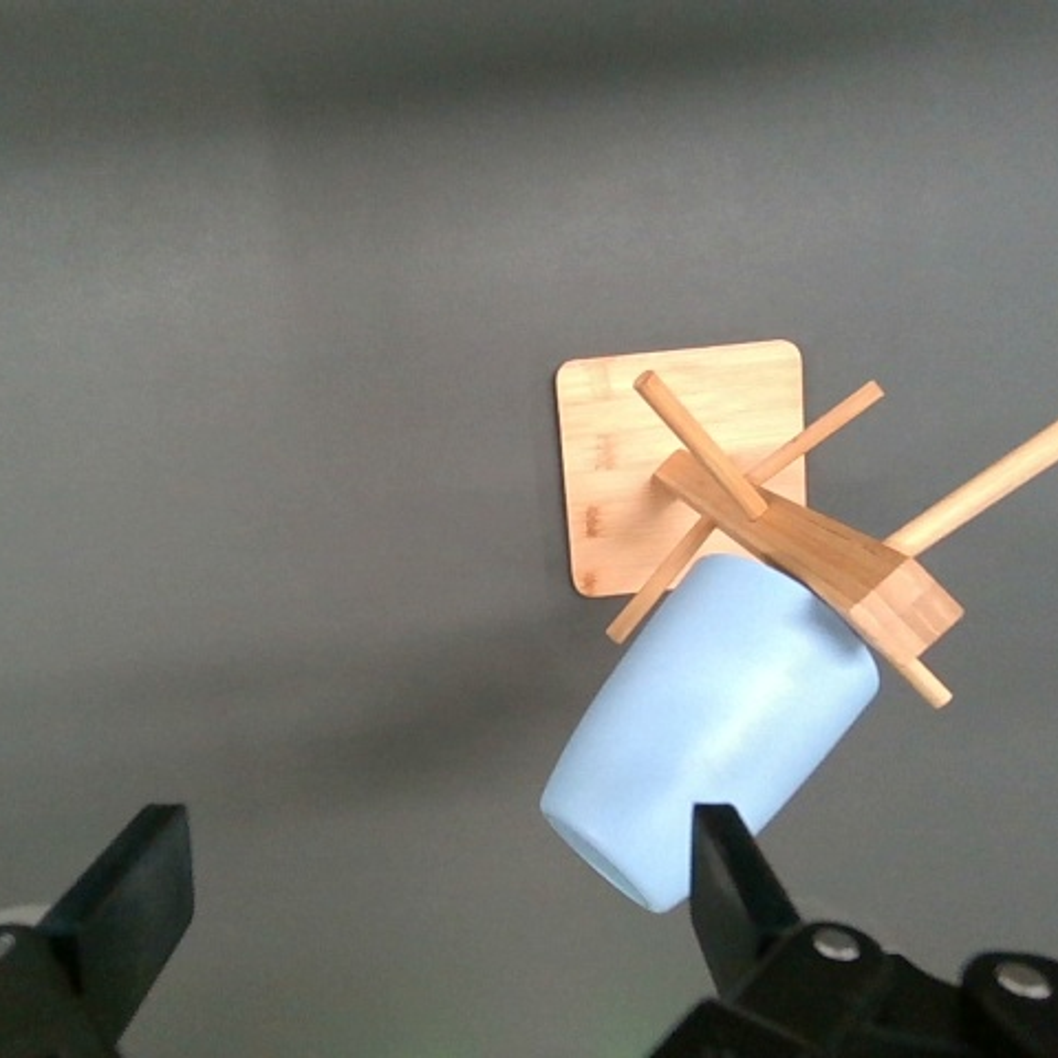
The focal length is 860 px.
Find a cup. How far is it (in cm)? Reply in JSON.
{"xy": [746, 677], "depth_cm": 26.8}
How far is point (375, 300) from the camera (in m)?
0.561
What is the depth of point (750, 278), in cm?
55.4
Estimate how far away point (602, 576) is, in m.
0.585
